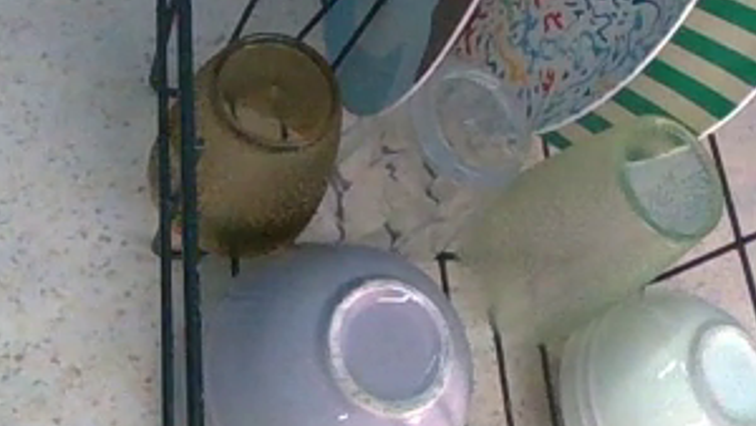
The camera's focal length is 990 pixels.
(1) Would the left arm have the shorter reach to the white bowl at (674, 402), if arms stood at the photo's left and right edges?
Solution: no
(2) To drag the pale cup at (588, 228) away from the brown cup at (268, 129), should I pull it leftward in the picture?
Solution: no
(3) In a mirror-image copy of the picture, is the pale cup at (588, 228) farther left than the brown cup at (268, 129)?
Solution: yes
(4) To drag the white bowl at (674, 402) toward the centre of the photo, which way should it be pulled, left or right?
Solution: left
